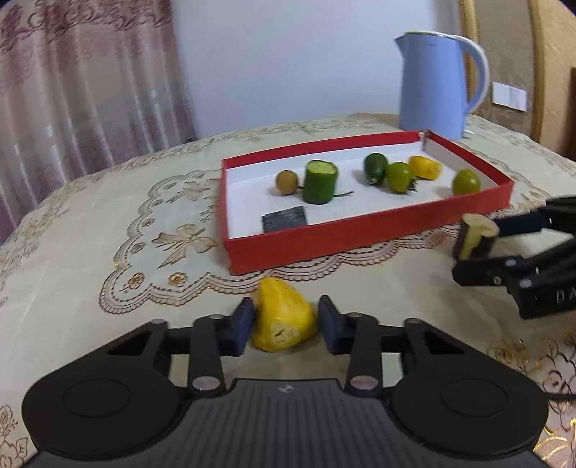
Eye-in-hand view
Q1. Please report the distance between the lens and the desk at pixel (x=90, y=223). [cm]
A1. 31.5 centimetres

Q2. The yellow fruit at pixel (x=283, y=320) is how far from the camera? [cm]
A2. 13.1 centimetres

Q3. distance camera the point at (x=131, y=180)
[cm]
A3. 42.9 centimetres

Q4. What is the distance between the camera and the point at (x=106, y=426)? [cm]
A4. 3.8 centimetres

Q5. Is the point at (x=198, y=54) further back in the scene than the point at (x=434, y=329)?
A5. yep

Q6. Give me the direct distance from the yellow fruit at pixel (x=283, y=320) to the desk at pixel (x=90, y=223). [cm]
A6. 34.3 centimetres

